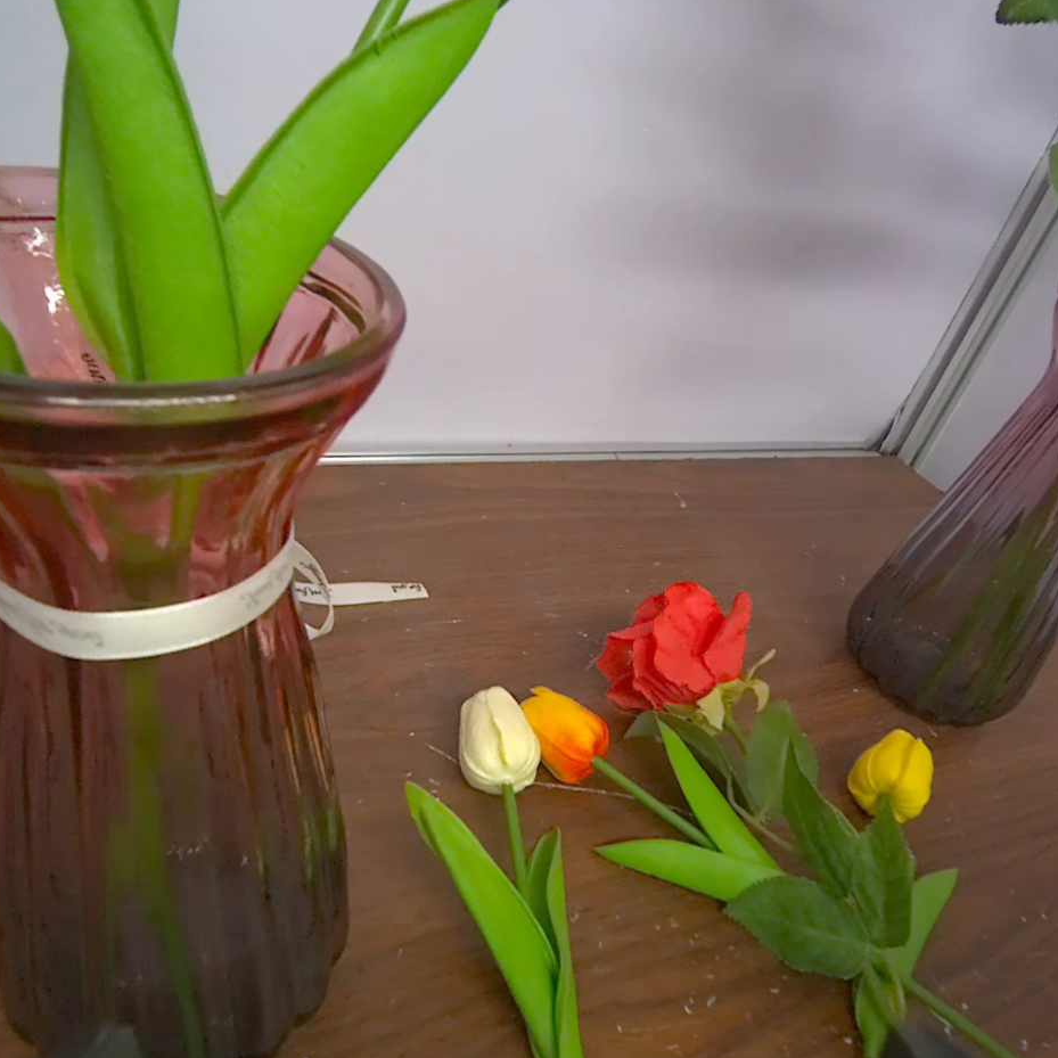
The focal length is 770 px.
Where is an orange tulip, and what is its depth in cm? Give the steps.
Pixel: (569, 728)
Opposite edges: (524, 701), (594, 760)
Size in the image = √((594 - 524)² + (760 - 701)²) = 92 px
True size ≈ 4.0 cm
Depth = focal length × true size / size in the image = 770 × 4.0 / 92 = 33.5 cm
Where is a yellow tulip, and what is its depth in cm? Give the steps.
Pixel: (888, 770)
Opposite edges: (864, 810), (927, 747)
Size in the image = √((927 - 864)² + (810 - 747)²) = 89 px
True size ≈ 4.3 cm
Depth = focal length × true size / size in the image = 770 × 4.3 / 89 = 37.2 cm
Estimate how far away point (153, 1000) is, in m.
0.19
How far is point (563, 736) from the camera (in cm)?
34.4
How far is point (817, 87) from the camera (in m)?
0.52
